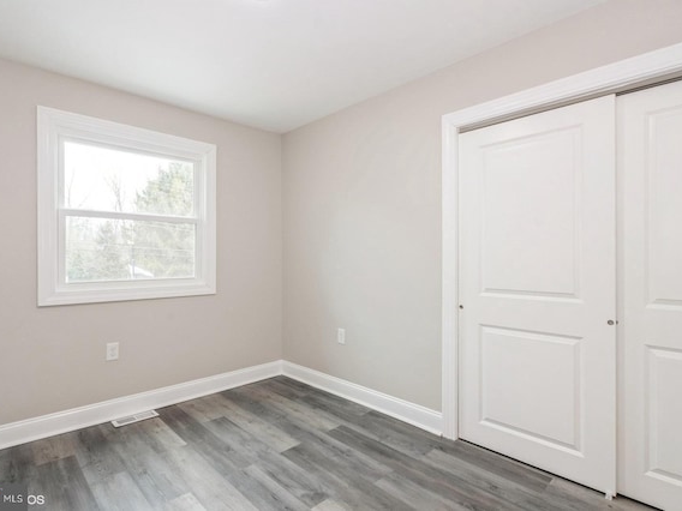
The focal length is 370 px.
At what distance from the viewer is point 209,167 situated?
3296 mm

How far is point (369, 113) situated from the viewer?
3.01 m

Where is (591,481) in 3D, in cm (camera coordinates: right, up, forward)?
(129, -117, 196)

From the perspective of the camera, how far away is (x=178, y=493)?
6.12 feet

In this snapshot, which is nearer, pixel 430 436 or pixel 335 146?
pixel 430 436

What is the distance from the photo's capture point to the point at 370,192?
118 inches

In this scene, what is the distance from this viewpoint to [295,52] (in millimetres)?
2312

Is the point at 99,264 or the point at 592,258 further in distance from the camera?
the point at 99,264

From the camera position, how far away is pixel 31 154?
2388 millimetres

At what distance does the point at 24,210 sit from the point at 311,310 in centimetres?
231

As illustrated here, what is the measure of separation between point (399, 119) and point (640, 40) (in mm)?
1394

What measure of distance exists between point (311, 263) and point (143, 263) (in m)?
1.46

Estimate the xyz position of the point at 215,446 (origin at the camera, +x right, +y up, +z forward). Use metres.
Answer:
(-0.80, -1.22, 2.33)

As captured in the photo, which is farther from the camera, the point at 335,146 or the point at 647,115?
the point at 335,146

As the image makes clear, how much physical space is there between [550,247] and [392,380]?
146 centimetres

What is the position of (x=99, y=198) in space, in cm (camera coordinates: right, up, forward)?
(-183, 43, 274)

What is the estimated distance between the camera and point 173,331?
10.1 ft

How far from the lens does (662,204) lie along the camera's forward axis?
182 cm

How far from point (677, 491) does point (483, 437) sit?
90 centimetres

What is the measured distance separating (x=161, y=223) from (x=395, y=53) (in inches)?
88.5

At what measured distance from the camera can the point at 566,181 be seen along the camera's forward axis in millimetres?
2064

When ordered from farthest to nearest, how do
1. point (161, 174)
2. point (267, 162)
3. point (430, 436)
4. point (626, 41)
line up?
point (267, 162) > point (161, 174) > point (430, 436) > point (626, 41)

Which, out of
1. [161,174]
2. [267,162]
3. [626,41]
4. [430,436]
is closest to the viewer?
[626,41]
